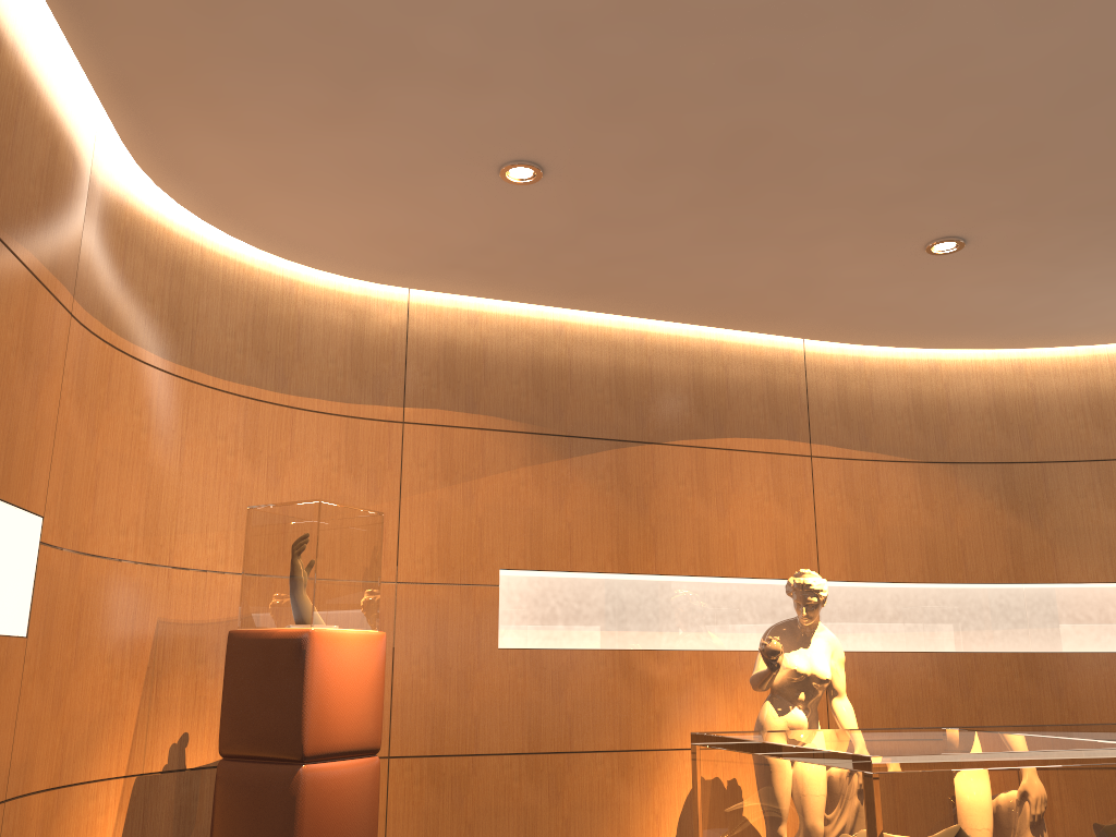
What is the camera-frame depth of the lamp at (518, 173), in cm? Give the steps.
Opposite edges: (499, 173), (542, 173)
Real size across the view ≈ 17.7 cm
Apparent size = 542 − 499 = 43 px
Focal length ≈ 970 px
Depth = focal length × real size / apparent size = 970 × 17.7 / 43 = 399.3 cm
